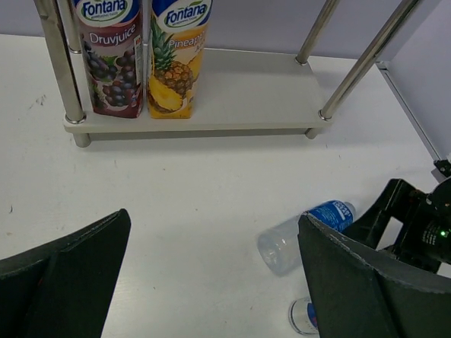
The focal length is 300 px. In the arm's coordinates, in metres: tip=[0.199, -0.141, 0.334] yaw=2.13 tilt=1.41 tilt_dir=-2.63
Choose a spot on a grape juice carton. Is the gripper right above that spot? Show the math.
Grape juice carton: pixel (109, 23)
Going straight down, the gripper lands at: (161, 308)
Gap right in the picture ≈ -0.107 m
Gap up in the picture ≈ 0.264 m
Picture right, in the arm's axes = (cos(yaw), sin(yaw)) = (cos(2.13), sin(2.13)) = (-0.531, 0.848)
Picture up, in the arm's axes = (-sin(yaw), cos(yaw)) = (-0.848, -0.531)
Move = gap right × picture right + gap up × picture up = -0.107 × (-0.531, 0.848) + 0.264 × (-0.848, -0.531) = (-0.167, -0.231) m
Target = tip + move = (0.199, -0.141) + (-0.167, -0.231) = (0.032, -0.372) m
Length of the move = √((-0.167)² + (-0.231)²) = 0.285 m
Lined up (within 0.02 m)? 0.285 ≥ 0.02, so no
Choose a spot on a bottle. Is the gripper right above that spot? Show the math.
Bottle: pixel (303, 319)
Going straight down, the gripper lands at: (161, 308)
Gap right in the picture ≈ 0.209 m
Gap up in the picture ≈ -0.009 m
Picture right, in the arm's axes = (cos(yaw), sin(yaw)) = (cos(2.13), sin(2.13)) = (-0.531, 0.848)
Picture up, in the arm's axes = (-sin(yaw), cos(yaw)) = (-0.848, -0.531)
Move = gap right × picture right + gap up × picture up = 0.209 × (-0.531, 0.848) + (-0.009) × (-0.848, -0.531) = (-0.103, 0.182) m
Target = tip + move = (0.199, -0.141) + (-0.103, 0.182) = (0.096, 0.041) m
Length of the move = √((-0.103)² + 0.182²) = 0.209 m
Lined up (within 0.02 m)? 0.209 ≥ 0.02, so no
